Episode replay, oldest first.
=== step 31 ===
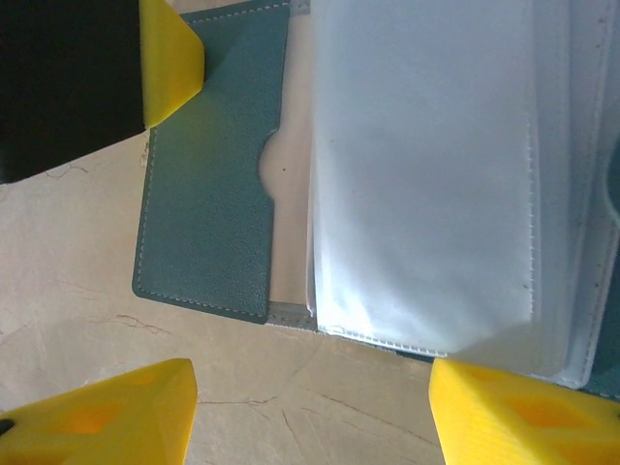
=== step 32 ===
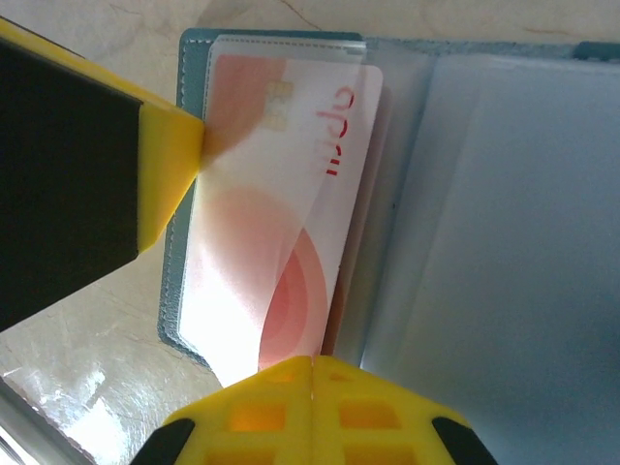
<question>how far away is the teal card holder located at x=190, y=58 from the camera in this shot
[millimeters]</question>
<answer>114</answer>
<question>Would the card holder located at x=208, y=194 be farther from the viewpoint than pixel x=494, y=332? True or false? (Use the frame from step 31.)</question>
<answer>true</answer>
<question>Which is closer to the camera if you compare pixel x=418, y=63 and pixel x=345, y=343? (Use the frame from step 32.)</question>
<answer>pixel x=418, y=63</answer>
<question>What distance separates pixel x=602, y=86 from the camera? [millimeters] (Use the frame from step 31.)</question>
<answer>85</answer>
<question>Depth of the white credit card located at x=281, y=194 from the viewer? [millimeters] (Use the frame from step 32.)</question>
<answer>94</answer>
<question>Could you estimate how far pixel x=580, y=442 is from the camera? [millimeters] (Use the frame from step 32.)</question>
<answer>84</answer>
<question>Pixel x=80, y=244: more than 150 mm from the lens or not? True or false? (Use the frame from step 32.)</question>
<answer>false</answer>
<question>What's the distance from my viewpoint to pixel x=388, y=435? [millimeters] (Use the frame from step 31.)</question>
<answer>119</answer>
